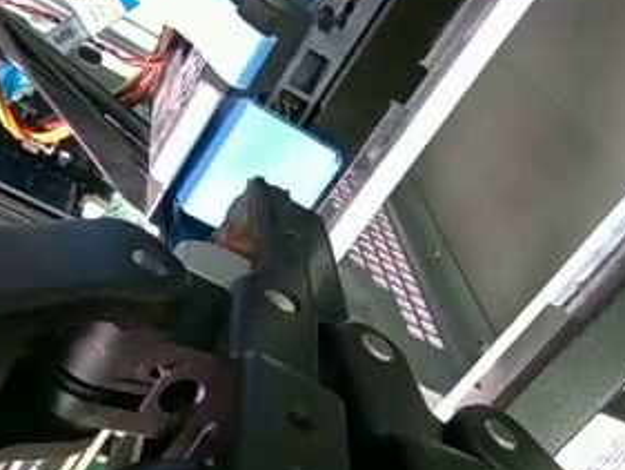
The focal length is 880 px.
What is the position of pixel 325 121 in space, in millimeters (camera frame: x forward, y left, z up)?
(176, -2, 22)

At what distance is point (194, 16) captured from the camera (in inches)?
4.72

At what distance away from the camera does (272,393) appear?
0.316 ft

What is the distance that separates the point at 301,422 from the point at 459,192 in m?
0.199

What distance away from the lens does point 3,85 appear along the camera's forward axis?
25.9cm

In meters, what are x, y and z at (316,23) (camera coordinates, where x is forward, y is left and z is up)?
(0.169, 0.000, 0.039)

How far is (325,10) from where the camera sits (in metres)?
0.169

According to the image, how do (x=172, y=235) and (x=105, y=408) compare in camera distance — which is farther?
(x=172, y=235)

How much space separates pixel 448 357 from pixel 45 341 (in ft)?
0.454

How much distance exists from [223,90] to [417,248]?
124 mm

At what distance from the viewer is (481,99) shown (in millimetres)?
304

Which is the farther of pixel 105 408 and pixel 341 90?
pixel 341 90

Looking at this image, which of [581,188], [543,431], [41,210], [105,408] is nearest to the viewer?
[105,408]

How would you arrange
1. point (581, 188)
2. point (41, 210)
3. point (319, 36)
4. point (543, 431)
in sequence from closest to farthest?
point (319, 36)
point (543, 431)
point (581, 188)
point (41, 210)

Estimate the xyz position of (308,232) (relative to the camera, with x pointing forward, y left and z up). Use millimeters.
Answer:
(154, 1, 0)

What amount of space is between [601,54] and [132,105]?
13.0 cm

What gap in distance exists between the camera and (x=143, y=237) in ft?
0.392

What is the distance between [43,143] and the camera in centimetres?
28.8

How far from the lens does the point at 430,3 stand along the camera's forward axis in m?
0.170

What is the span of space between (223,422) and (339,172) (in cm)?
9.6

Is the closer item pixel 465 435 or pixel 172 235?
pixel 465 435

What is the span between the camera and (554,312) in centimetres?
18.6

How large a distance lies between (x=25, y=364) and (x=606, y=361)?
4.91 inches
